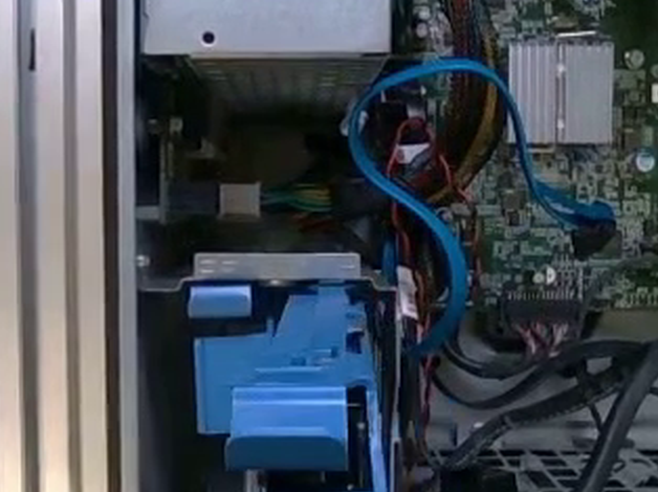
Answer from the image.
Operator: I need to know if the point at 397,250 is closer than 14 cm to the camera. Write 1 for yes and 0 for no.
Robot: 0
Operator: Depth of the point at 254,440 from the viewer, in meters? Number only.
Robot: 0.118
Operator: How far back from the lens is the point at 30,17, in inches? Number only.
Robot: 14.4
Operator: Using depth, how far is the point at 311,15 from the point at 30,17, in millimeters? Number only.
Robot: 211
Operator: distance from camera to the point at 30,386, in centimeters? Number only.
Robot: 37.0
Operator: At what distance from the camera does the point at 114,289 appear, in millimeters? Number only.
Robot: 212
